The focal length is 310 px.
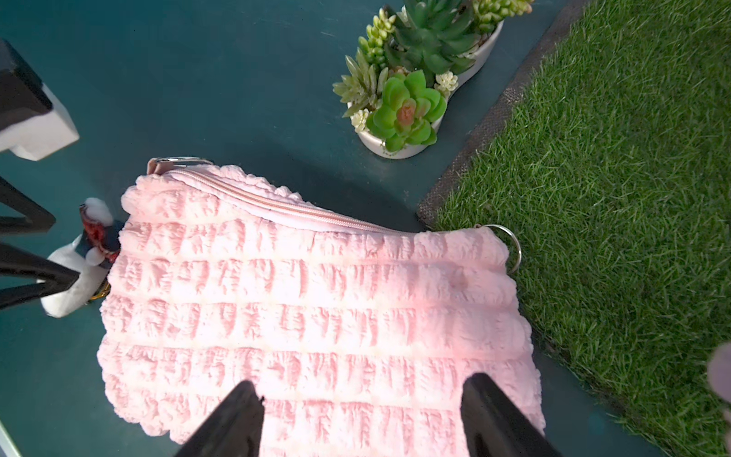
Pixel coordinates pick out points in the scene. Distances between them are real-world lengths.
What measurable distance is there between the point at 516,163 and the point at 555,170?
31 millimetres

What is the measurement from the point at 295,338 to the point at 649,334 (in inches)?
10.12

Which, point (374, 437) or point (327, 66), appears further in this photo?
point (327, 66)

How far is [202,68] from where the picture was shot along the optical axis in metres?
0.318

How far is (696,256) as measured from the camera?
0.243 metres

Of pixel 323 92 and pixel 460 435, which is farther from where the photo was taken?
pixel 323 92

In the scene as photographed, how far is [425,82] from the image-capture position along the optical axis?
23.5 centimetres

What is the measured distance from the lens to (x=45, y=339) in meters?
0.276

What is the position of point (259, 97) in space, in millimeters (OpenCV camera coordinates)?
(-108, -123, 306)

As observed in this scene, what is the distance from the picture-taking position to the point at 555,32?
29.0cm

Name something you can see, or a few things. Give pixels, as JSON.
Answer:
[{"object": "metal ring", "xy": [514, 241]}]

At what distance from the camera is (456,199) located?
26.4 cm

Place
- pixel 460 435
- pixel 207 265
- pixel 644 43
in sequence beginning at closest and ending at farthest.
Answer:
pixel 460 435
pixel 207 265
pixel 644 43

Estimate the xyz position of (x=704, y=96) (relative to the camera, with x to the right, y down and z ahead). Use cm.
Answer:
(27.9, -10.2, 26.6)

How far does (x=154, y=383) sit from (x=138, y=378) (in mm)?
11

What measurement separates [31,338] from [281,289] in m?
0.279

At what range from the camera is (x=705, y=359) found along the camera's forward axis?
23.1 cm

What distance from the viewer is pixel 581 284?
247 millimetres
